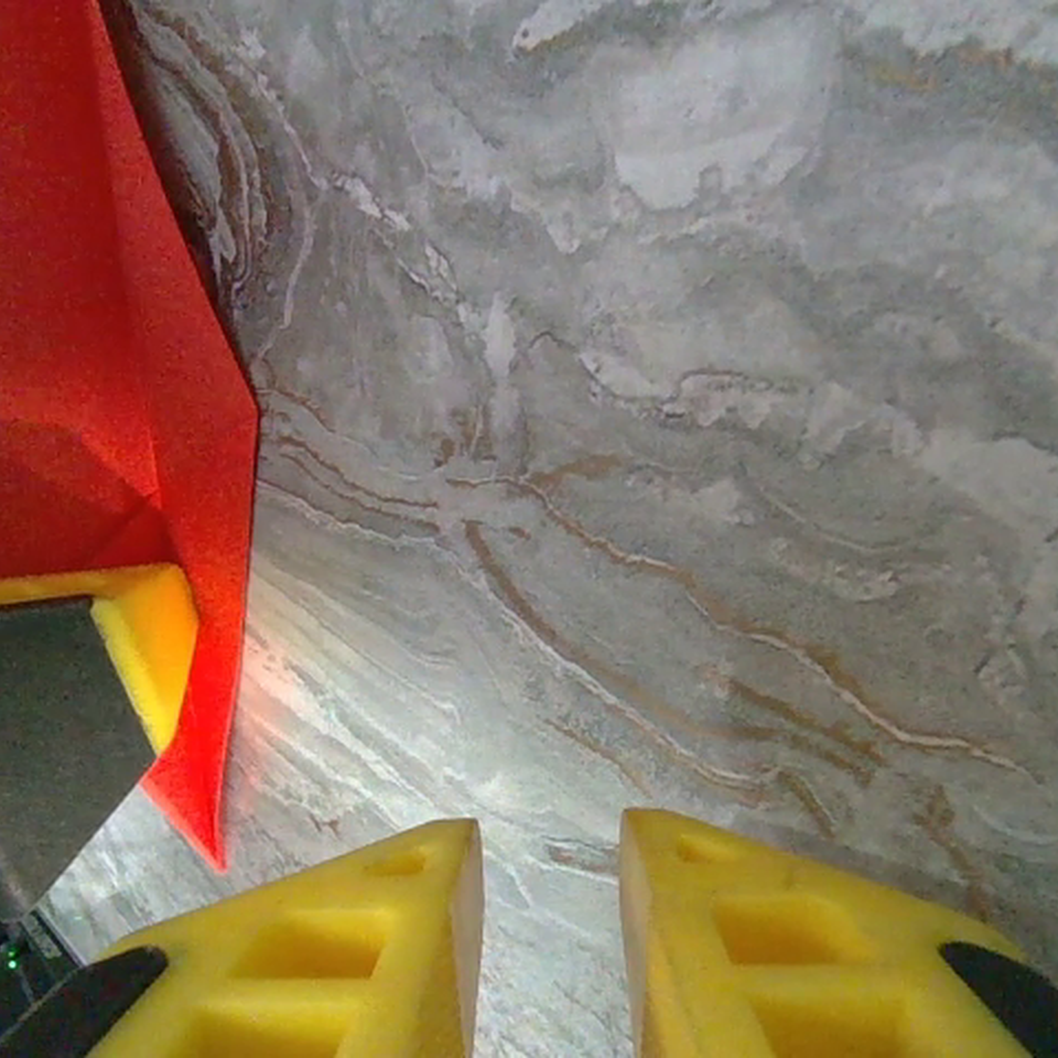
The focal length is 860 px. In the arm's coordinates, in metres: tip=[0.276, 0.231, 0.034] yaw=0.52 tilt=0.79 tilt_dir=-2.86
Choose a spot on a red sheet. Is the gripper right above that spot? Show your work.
Red sheet: pixel (42, 395)
Spot straight below the gripper: (667, 779)
Error right in the picture ≈ -0.132 m
Error up in the picture ≈ 0.042 m
Picture right, in the arm's axes = (cos(yaw), sin(yaw)) = (cos(0.52), sin(0.52)) = (0.868, 0.497)
Picture up, in the arm's axes = (-sin(yaw), cos(yaw)) = (-0.497, 0.868)
Move = error right × picture right + error up × picture up = -0.132 × (0.868, 0.497) + 0.042 × (-0.497, 0.868) = (-0.135, -0.029) m
New position = tip + move = (0.276, 0.231) + (-0.135, -0.029) = (0.141, 0.202) m
Length of the move = √((-0.135)² + (-0.029)²) = 0.138 m
Lined up (within 0.02 m)? 0.138 ≥ 0.02, so no
